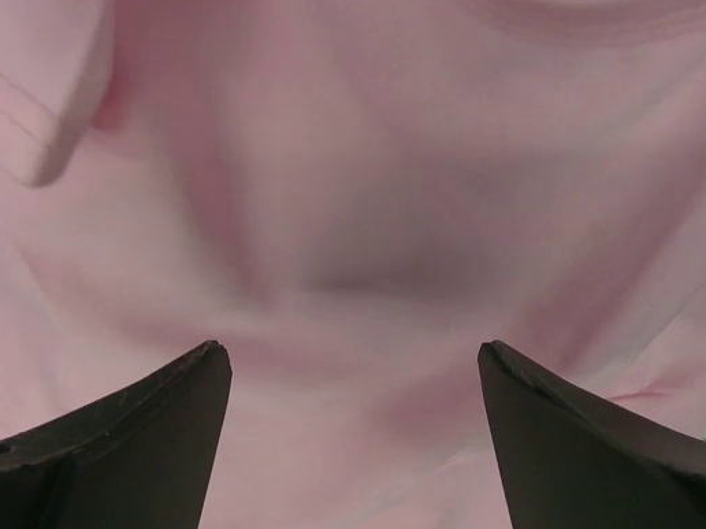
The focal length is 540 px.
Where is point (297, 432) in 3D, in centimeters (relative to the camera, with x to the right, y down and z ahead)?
(-2.1, 6.3, 19.9)

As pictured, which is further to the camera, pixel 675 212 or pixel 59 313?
pixel 59 313

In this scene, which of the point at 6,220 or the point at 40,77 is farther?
the point at 6,220

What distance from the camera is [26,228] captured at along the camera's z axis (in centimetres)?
17.0

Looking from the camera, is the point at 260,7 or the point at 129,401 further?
the point at 260,7

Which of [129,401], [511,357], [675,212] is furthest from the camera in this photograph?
[675,212]

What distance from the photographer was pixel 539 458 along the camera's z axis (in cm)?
10.1

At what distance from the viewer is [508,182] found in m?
0.15

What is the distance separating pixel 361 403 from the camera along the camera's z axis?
0.627ft

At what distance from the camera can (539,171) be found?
15.1cm

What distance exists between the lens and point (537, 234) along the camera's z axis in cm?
16.0

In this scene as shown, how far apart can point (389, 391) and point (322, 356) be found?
0.089 feet

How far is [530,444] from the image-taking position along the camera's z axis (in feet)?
0.35

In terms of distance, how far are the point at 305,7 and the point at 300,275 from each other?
0.08 metres

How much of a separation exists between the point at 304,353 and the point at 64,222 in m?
0.09

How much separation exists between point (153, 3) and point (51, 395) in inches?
5.81

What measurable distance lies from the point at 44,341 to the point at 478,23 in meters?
0.17

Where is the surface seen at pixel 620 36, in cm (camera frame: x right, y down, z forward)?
(6.6, -5.6, 13.4)

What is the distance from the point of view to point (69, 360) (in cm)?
19.3

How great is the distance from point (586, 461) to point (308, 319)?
0.11 meters

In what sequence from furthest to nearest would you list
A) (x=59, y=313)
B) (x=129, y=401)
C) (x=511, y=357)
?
(x=59, y=313)
(x=511, y=357)
(x=129, y=401)

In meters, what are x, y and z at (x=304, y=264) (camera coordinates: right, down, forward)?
(-0.015, 0.000, 0.170)

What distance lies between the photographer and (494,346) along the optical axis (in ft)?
0.46
